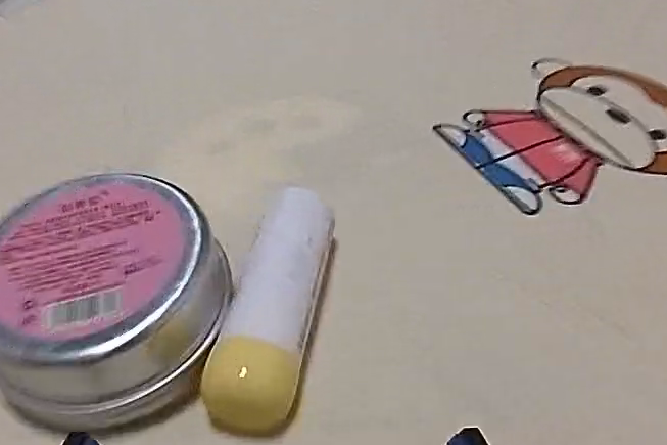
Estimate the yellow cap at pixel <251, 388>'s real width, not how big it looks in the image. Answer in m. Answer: roughly 0.021m
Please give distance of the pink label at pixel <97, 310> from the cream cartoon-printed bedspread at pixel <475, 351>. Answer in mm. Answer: 91mm or so.
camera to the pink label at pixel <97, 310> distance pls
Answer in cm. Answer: 13.6cm.
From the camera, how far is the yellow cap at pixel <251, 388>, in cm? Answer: I'd estimate 13.4cm.
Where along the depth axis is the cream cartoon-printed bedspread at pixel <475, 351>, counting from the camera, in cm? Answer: It's 15.0cm away.
